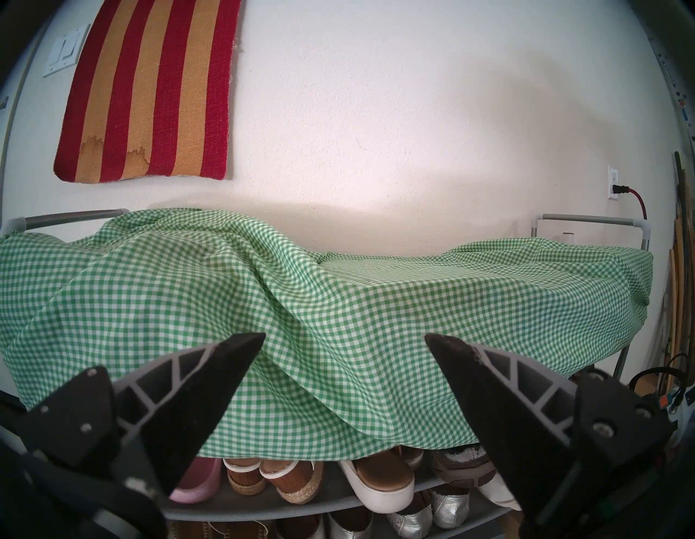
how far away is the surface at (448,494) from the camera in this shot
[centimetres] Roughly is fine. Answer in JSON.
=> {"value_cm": 37}
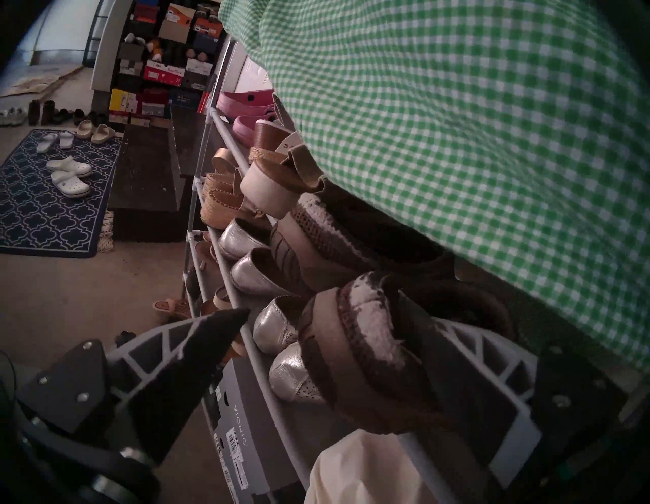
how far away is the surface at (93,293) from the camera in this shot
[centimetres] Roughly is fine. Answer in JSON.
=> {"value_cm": 74}
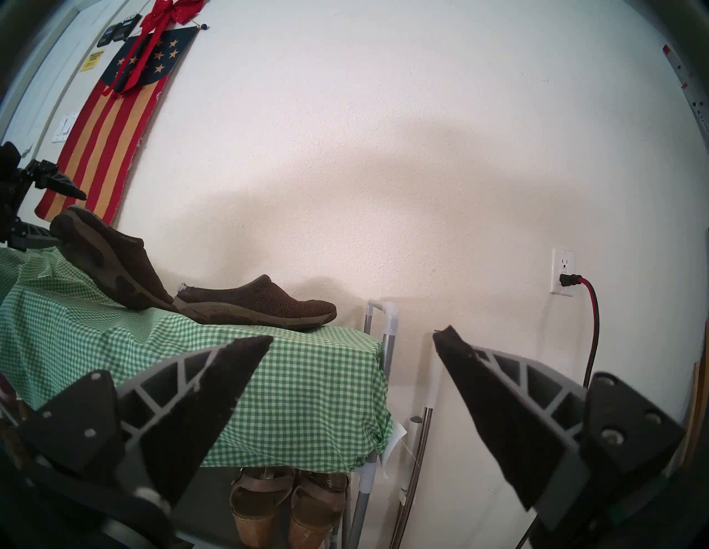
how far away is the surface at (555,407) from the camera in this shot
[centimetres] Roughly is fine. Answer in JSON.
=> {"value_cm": 6}
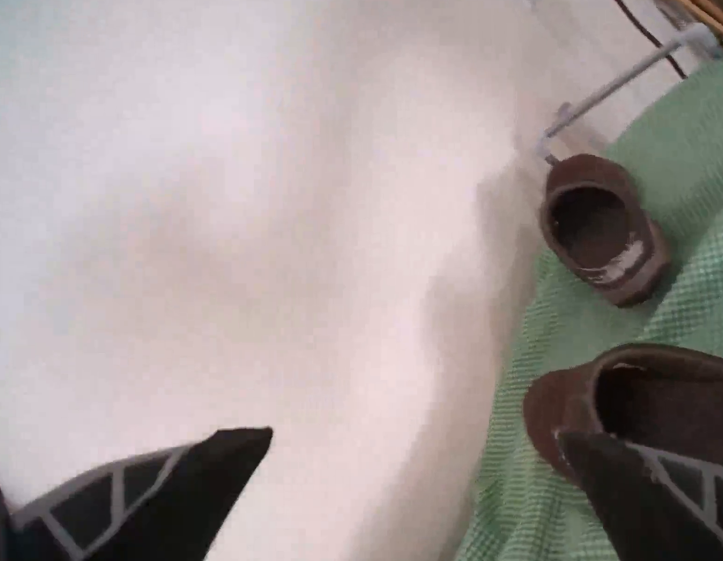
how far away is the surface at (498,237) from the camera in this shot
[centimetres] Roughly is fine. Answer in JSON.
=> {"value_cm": 61}
